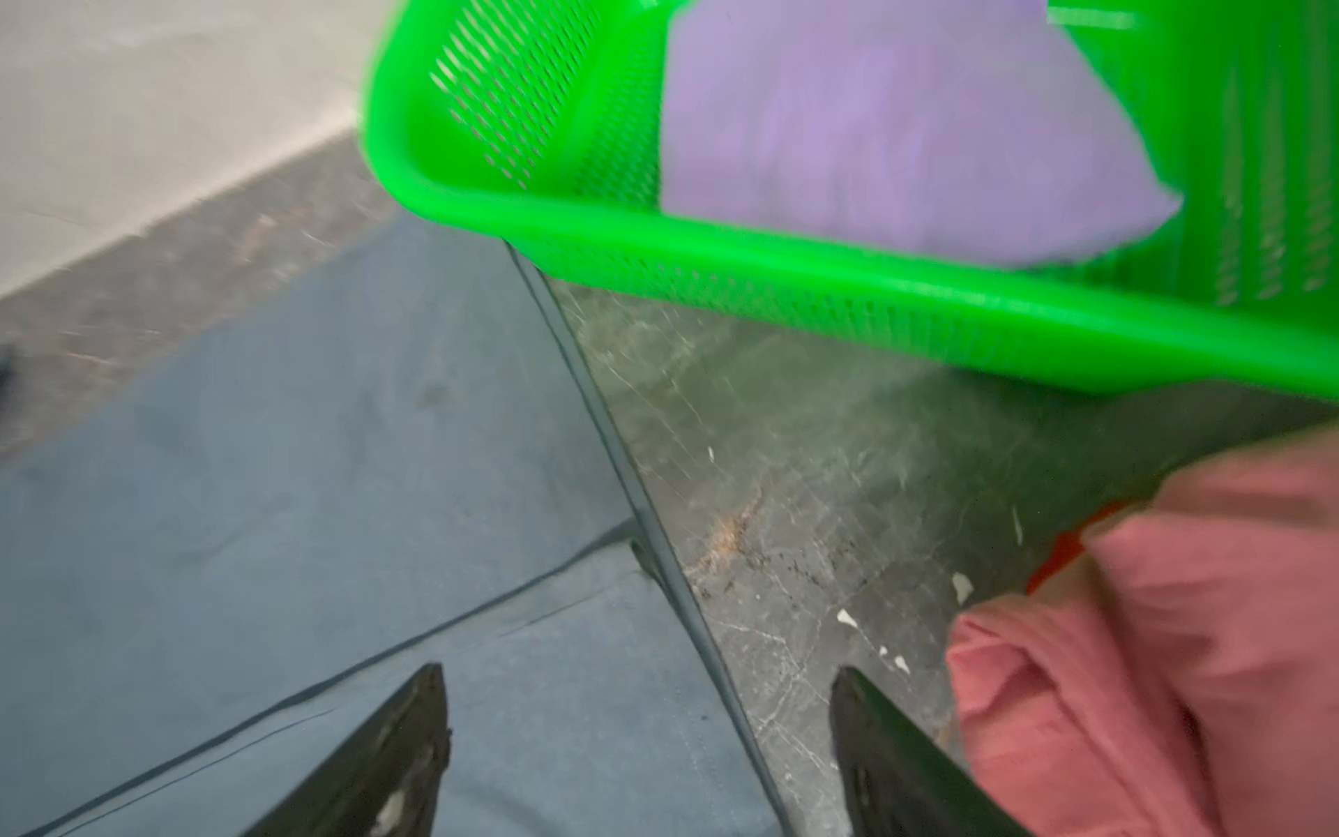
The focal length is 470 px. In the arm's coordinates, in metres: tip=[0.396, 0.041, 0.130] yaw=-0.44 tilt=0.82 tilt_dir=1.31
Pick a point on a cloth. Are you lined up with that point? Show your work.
Cloth: at (909, 126)
Where the gripper would land if lowered vertically: (689, 636)
Offset right in the picture ≈ 0.108 m
Offset up in the picture ≈ 0.196 m
Picture right, in the arm's axes = (cos(yaw), sin(yaw)) = (cos(-0.44), sin(-0.44)) = (0.905, -0.426)
Picture up, in the arm's axes = (-sin(yaw), cos(yaw)) = (0.426, 0.905)
Move = offset right · picture right + offset up · picture up = 0.108 · (0.905, -0.426) + 0.196 · (0.426, 0.905) = (0.181, 0.131) m
Target = tip + move = (0.396, 0.041) + (0.181, 0.131) = (0.577, 0.172) m
Distance to move = √(0.181² + 0.131²) = 0.223 m
Lined up (within 0.02 m)? 0.223 ≥ 0.02, so no
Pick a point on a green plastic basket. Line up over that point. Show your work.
Green plastic basket: at (513, 94)
Where the gripper would land if lowered vertically: (689, 636)
Offset right in the picture ≈ -0.077 m
Offset up in the picture ≈ 0.245 m
Picture right, in the arm's axes = (cos(yaw), sin(yaw)) = (cos(-0.44), sin(-0.44)) = (0.905, -0.426)
Picture up, in the arm's axes = (-sin(yaw), cos(yaw)) = (0.426, 0.905)
Move = offset right · picture right + offset up · picture up = -0.077 · (0.905, -0.426) + 0.245 · (0.426, 0.905) = (0.035, 0.255) m
Target = tip + move = (0.396, 0.041) + (0.035, 0.255) = (0.431, 0.296) m
Distance to move = √(0.035² + 0.255²) = 0.257 m
Lined up before the move (within 0.02 m)? 0.257 ≥ 0.02, so no
